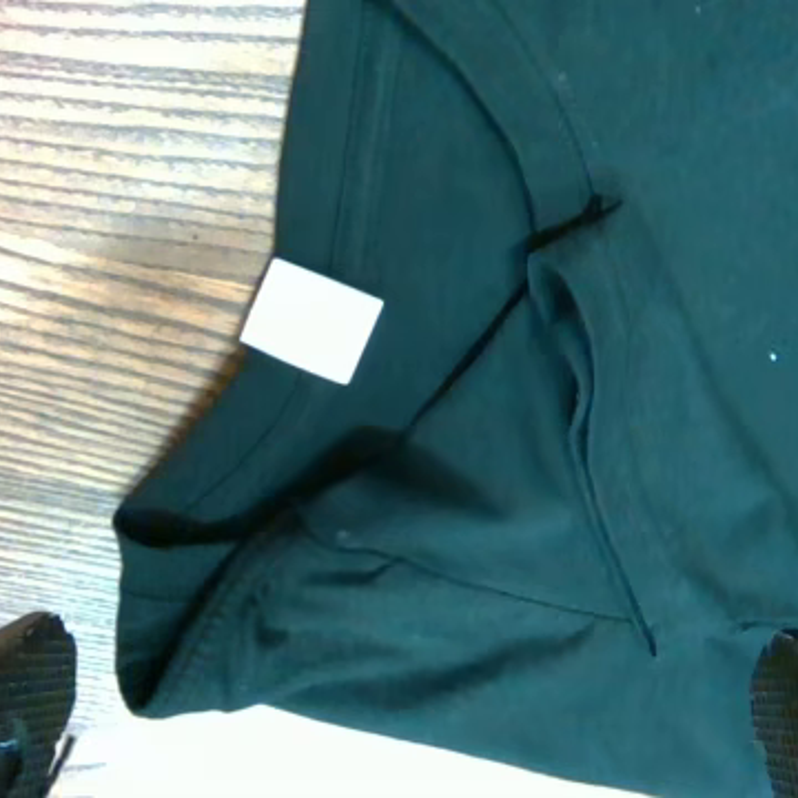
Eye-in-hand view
Which direction and how far sideways to align the fingertips with the white label? I need it in centimetres. Answer in JSON. Count right as positive. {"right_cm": -3.2}
Tell me the sideways distance I'd have to cover to line up with the black fabric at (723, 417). I need it in centimetres. Answer in JSON. Use signs: + is right. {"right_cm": 10.1}
The black fabric — how far ahead of the fingertips along the approach axis? I need it in centimetres. Answer in JSON. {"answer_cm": 14.1}
